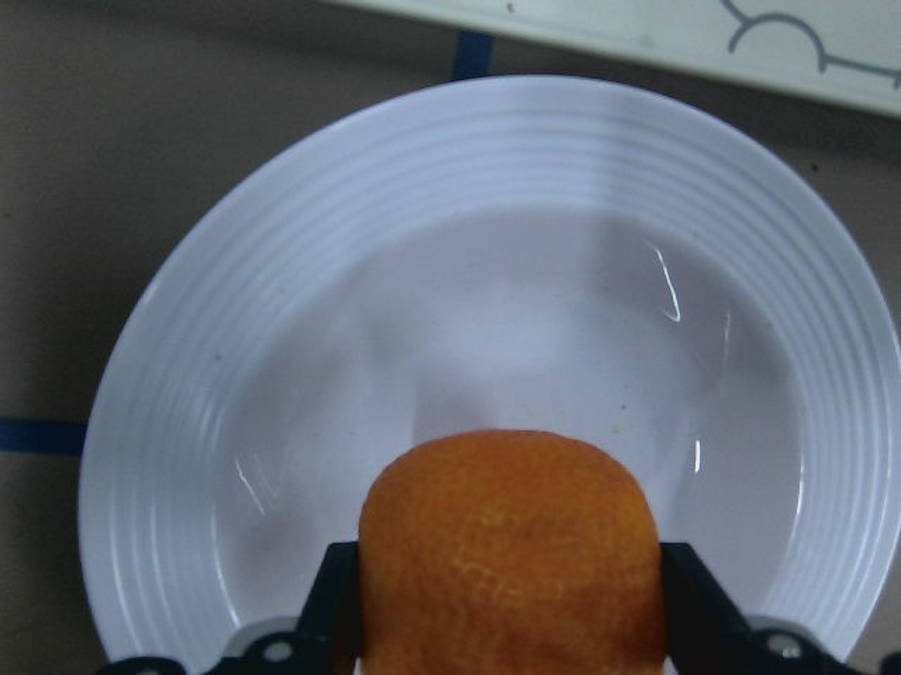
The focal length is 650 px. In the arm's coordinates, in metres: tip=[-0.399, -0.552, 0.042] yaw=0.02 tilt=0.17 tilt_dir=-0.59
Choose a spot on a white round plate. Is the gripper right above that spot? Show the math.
White round plate: pixel (570, 256)
Spot straight below the gripper: (476, 499)
Offset right in the image ≈ 0.023 m
Offset up in the image ≈ 0.076 m
Image right, in the arm's axes = (cos(yaw), sin(yaw)) = (cos(0.02), sin(0.02)) = (1.000, 0.020)
Image up, in the arm's axes = (-sin(yaw), cos(yaw)) = (-0.020, 1.000)
Move = offset right × image right + offset up × image up = 0.023 × (1.000, 0.020) + 0.076 × (-0.020, 1.000) = (0.021, 0.076) m
New position = tip + move = (-0.399, -0.552) + (0.021, 0.076) = (-0.378, -0.476) m
Distance to move = √(0.021² + 0.076²) = 0.079 m
Lined up (within 0.02 m)? 0.079 ≥ 0.02, so no
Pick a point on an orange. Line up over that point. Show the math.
Orange: pixel (511, 547)
Spot straight below the gripper: (476, 499)
Offset right in the image ≈ -0.006 m, after correcting for the viewing angle (in raw pixels, the point is right of the landing spot)
Offset up in the image ≈ 0.023 m, after correcting for the viewing angle (in raw pixels, the point is below the landing spot)
Image right, in the arm's axes = (cos(yaw), sin(yaw)) = (cos(0.02), sin(0.02)) = (1.000, 0.020)
Image up, in the arm's axes = (-sin(yaw), cos(yaw)) = (-0.020, 1.000)
Move = offset right × image right + offset up × image up = -0.006 × (1.000, 0.020) + 0.023 × (-0.020, 1.000) = (-0.006, 0.023) m
New position = tip + move = (-0.399, -0.552) + (-0.006, 0.023) = (-0.405, -0.529) m
Distance to move = √((-0.006)² + 0.023²) = 0.024 m
Lined up already (within 0.02 m)? 0.024 ≥ 0.02, so no
